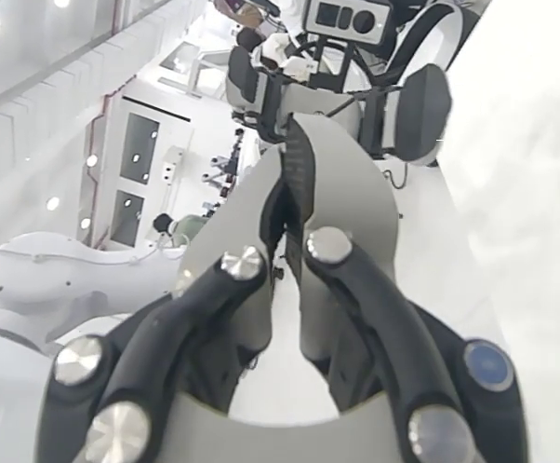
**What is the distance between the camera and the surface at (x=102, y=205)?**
592.4 centimeters.

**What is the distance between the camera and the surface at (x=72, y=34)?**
473.3 centimeters.

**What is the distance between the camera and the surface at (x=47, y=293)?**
53.5 centimeters.

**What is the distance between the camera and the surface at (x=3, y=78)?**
414.7 centimeters.

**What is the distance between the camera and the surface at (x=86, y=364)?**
7.9 centimeters.

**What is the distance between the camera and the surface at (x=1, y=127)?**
413.0 centimeters.

